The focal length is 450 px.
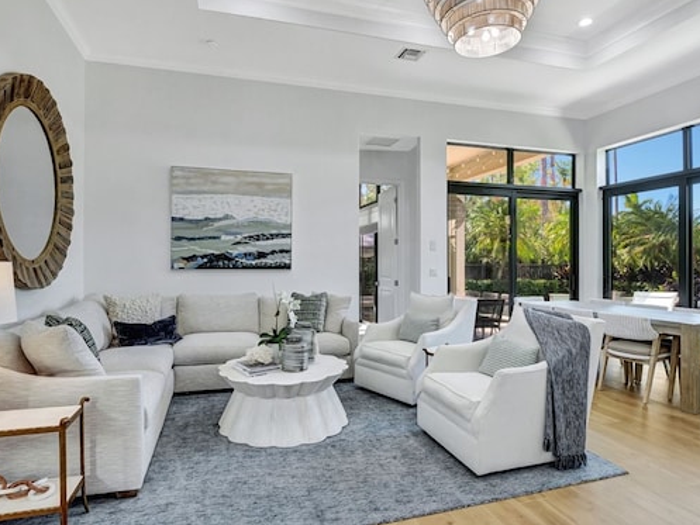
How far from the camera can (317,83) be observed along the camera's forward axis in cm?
530

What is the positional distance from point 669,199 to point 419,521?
5.33 m

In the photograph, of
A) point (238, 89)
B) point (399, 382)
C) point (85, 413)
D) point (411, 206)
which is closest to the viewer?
point (85, 413)

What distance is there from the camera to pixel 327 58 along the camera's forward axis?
4.67 m

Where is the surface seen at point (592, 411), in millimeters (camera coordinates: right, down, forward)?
(2024, 1246, 3740)

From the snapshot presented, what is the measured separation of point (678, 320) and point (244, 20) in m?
4.52

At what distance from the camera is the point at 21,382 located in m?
2.22

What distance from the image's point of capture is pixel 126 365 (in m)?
3.27

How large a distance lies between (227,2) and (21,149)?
1.97 metres

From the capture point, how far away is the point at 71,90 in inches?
168

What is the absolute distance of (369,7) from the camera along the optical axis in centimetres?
409

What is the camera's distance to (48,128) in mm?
3618

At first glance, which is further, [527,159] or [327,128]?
[527,159]

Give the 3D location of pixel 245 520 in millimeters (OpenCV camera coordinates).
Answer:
(-495, 1226, 2149)

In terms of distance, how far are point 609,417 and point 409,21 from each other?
389 cm

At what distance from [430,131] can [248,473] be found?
4617 mm

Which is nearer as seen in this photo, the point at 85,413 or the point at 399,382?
the point at 85,413

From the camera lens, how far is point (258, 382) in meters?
2.95

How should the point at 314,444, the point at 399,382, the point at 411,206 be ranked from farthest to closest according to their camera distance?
the point at 411,206 → the point at 399,382 → the point at 314,444

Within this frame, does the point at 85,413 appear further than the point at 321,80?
No

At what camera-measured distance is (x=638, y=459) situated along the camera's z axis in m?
2.83

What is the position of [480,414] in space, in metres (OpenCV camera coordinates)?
(0.74, 0.85, 2.52)

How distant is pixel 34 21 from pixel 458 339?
4.19 metres
